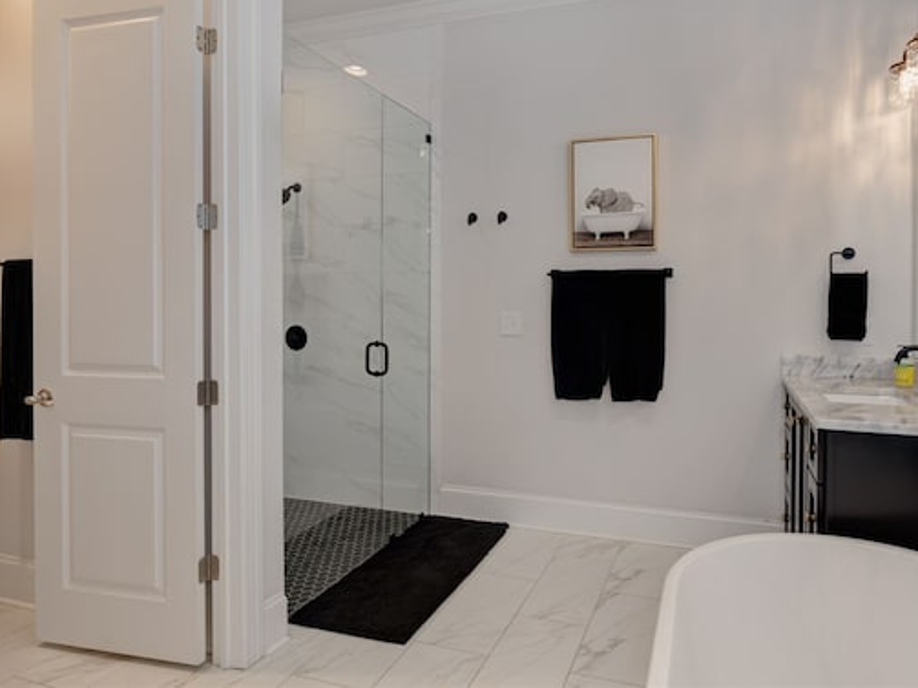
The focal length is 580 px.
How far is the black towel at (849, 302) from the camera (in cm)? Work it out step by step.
Edges: (848, 272), (846, 341)
True size ≈ 31.0 cm
Size in the image = √((848 − 846)² + (341 − 272)²) = 69 px
Distance from the camera = focal length × true size / size in the image = 580 × 31.0 / 69 = 260.6 cm
